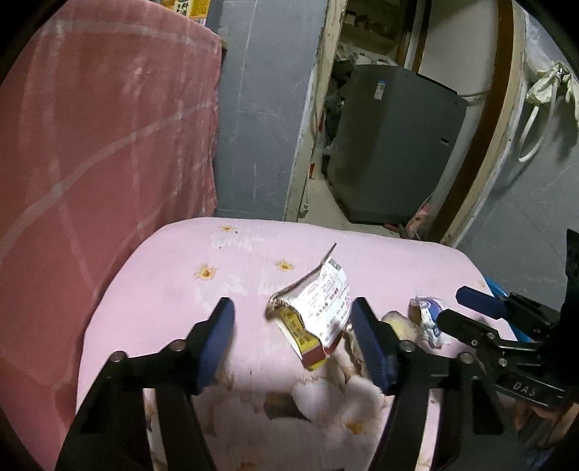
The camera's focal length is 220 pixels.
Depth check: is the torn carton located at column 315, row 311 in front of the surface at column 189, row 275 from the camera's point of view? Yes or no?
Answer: Yes
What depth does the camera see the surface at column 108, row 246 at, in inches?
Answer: 6.1 in
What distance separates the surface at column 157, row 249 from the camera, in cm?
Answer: 18.4 cm
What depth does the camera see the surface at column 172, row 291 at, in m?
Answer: 0.152 m
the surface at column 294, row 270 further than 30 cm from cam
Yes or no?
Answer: No
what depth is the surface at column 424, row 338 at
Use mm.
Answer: 155 mm
